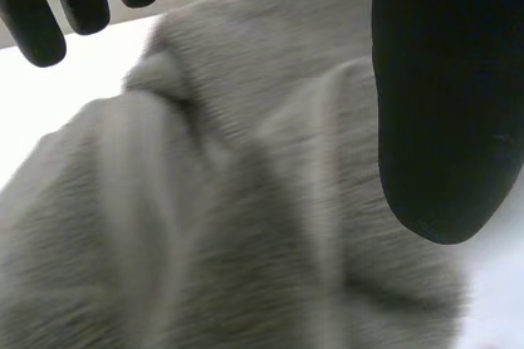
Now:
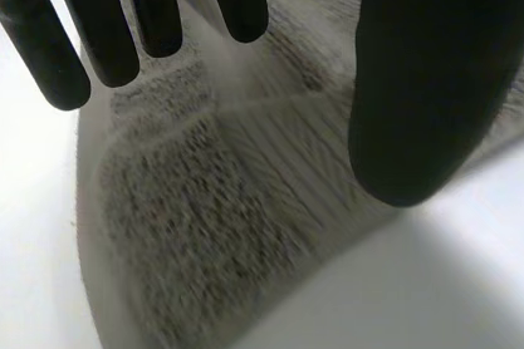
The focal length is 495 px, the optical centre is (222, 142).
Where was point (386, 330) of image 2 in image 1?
out of view
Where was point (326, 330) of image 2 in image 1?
out of view
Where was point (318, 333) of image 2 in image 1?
out of view
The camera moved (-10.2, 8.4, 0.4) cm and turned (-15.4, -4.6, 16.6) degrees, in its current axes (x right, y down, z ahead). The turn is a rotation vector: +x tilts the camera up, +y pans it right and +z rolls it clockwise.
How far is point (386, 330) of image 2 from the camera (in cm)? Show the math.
Match in image 1: out of view, so can't triangulate
Depth ≈ 15.7 cm
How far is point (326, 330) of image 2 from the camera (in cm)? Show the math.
Match in image 1: out of view, so can't triangulate
Depth ≈ 16.3 cm
